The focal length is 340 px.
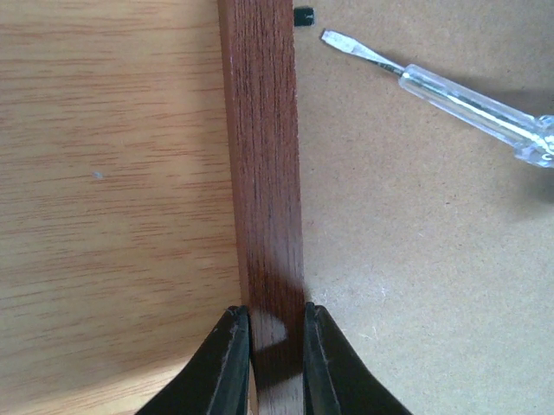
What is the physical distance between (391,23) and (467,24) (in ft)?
0.085

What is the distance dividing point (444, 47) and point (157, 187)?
94mm

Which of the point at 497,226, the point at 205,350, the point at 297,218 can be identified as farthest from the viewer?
the point at 497,226

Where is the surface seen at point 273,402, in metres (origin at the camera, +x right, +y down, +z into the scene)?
(0.000, 0.054, 0.091)

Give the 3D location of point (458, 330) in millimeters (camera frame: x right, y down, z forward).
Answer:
(67, 46, 122)

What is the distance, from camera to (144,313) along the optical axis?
94 mm

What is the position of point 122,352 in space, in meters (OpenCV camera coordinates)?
(-0.043, 0.042, 0.095)

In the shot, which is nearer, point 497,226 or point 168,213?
point 168,213

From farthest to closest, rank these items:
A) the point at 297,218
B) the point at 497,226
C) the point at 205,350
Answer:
1. the point at 497,226
2. the point at 297,218
3. the point at 205,350

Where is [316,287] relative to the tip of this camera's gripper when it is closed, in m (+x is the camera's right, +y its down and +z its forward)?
(0.012, -0.008, 0.010)

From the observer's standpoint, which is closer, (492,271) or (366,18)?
(366,18)

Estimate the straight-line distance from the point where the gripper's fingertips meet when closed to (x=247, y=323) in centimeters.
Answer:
1.7

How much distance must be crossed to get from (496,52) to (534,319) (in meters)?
0.100

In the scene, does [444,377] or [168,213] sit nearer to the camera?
[168,213]

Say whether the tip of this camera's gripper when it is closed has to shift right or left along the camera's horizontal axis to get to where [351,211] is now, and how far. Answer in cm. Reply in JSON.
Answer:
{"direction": "right", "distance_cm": 2.3}

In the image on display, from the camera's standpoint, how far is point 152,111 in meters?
0.085

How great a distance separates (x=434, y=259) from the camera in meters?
0.114

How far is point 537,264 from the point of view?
0.125m

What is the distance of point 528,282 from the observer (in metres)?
0.126

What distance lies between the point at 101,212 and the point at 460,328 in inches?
4.93

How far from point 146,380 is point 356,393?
7.1 centimetres

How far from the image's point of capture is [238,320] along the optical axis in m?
0.080

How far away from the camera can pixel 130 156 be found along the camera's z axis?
0.282 feet

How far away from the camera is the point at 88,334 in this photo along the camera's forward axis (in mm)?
91

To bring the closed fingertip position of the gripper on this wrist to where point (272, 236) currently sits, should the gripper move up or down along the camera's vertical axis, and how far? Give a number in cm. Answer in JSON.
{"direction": "up", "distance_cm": 2.6}

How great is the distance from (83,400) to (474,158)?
0.140 meters

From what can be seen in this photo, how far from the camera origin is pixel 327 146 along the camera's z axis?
97mm
